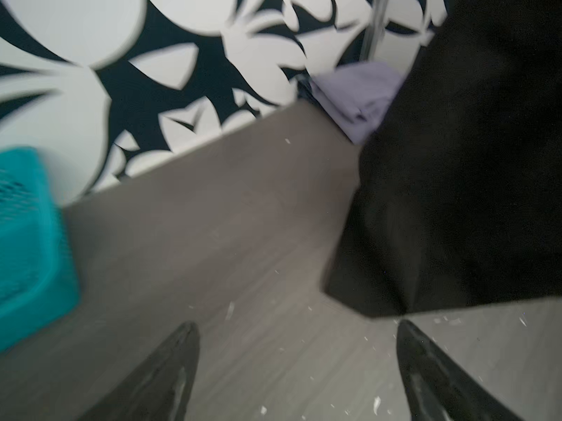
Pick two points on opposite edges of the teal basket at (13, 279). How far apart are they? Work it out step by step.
Real size ~ 25.8 cm
Edges: (14, 149), (14, 343)
Size in the image = 343 - 149 = 194 px
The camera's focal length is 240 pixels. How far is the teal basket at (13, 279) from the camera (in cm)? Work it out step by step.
Distance = focal length * real size / size in the image = 240 * 25.8 / 194 = 31.9 cm
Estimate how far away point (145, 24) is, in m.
0.387
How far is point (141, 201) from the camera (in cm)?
44.4
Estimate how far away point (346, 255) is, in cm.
39.0
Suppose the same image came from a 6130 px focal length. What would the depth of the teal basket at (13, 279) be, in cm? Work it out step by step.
Distance = focal length * real size / size in the image = 6130 * 25.8 / 194 = 815.2 cm
